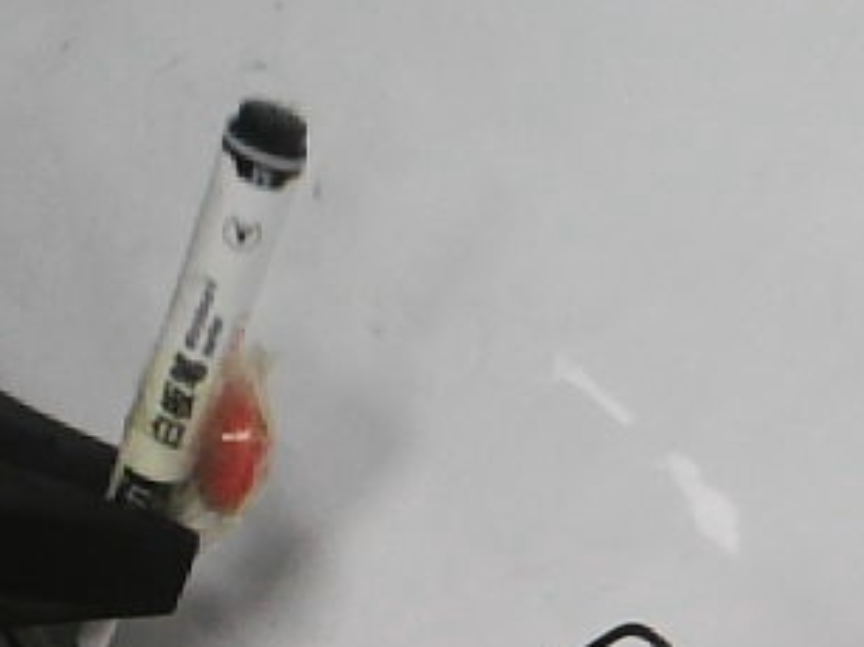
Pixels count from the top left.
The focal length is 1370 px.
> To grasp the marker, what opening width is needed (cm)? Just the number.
1.3
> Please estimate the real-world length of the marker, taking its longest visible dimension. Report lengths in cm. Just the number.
8.4
